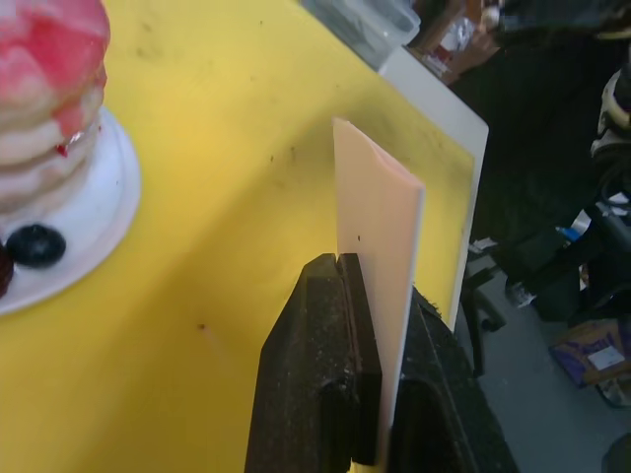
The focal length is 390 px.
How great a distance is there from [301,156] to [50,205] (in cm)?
14.9

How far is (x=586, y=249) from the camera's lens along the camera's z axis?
937mm

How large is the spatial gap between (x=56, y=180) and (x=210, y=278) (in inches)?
2.48

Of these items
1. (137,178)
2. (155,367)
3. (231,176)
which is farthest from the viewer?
(231,176)

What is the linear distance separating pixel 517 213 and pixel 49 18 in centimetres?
87.9

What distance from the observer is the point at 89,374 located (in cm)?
11.5

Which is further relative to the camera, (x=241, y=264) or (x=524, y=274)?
(x=524, y=274)

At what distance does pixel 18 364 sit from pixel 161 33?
206mm

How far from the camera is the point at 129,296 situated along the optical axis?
0.136m

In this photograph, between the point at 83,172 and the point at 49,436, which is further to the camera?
the point at 83,172

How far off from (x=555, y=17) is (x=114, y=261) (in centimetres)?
16.1

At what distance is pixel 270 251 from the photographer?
18.5cm

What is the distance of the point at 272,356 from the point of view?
6.3cm

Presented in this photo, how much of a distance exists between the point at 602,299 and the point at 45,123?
1320mm

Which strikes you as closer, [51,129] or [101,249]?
[51,129]

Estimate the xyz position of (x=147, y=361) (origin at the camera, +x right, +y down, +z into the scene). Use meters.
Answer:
(-0.054, 0.040, 0.125)

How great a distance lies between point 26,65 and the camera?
9.1 centimetres

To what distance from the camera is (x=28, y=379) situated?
10.8cm

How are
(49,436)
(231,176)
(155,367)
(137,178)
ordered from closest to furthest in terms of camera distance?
(49,436) < (155,367) < (137,178) < (231,176)

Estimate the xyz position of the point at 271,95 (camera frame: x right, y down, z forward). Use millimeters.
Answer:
(-30, -97, 268)

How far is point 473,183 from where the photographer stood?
38.2 centimetres

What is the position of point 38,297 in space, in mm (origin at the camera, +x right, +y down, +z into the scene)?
(-81, 18, 113)

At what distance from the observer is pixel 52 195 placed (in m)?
0.122
